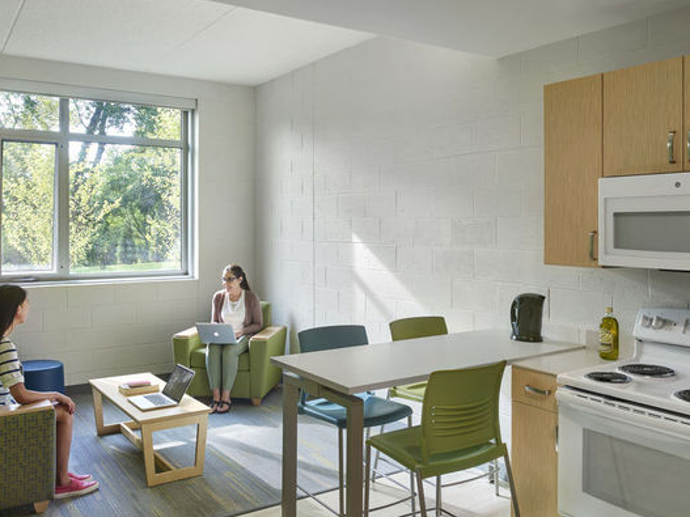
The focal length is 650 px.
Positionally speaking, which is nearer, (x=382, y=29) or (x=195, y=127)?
(x=382, y=29)

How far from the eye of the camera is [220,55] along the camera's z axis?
18.1ft

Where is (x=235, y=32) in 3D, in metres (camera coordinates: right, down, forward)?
(-0.81, -1.65, 4.87)

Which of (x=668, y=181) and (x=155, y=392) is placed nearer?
(x=668, y=181)

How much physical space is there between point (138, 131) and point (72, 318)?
187 cm

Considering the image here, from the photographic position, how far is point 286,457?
2863 millimetres

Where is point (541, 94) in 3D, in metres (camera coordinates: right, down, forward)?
(1.04, -0.87, 3.59)

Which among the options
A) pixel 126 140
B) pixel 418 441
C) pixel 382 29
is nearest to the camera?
pixel 418 441

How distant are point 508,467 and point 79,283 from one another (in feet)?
14.4

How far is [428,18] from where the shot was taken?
10.4ft

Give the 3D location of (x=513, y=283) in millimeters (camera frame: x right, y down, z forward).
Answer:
(957, 147, 3731)

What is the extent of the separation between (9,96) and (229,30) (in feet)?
7.13

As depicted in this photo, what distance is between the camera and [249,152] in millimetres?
6662

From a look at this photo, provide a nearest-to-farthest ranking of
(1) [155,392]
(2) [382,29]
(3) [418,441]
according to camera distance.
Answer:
(3) [418,441] < (2) [382,29] < (1) [155,392]

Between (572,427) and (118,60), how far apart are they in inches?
190

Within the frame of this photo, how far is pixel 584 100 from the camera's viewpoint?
9.72ft

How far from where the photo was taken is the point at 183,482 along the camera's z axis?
11.9ft

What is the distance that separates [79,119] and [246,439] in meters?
3.37

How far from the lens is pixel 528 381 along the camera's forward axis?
2.83m

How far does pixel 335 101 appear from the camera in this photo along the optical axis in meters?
5.30

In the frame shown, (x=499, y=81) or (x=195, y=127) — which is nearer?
(x=499, y=81)

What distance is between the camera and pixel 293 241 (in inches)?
234

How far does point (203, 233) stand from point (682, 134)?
183 inches
